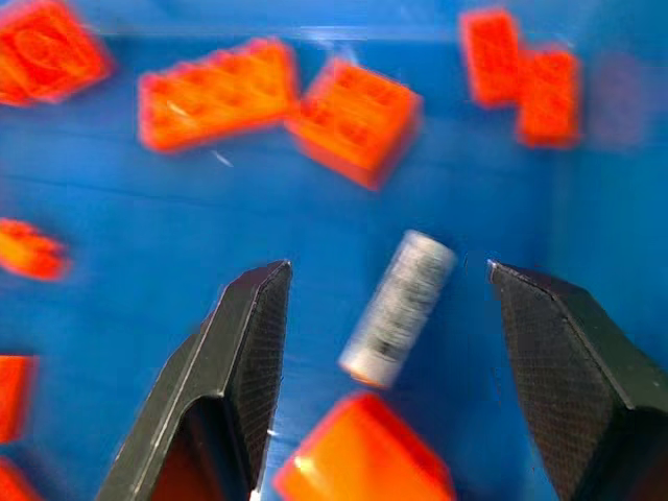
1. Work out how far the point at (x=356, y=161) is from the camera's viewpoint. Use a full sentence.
The z-distance from the camera to the point at (x=356, y=161) is 15.0cm.
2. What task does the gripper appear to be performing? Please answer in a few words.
Picking up a small cylindrical object.
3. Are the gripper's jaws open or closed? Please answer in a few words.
The jaws are open.
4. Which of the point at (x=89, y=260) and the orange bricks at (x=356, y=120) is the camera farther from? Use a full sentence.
Of the point at (x=89, y=260) and the orange bricks at (x=356, y=120), the camera is farther from the point at (x=89, y=260).
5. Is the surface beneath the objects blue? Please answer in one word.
Yes
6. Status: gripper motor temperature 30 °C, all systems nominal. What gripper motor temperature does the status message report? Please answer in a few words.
30 °C
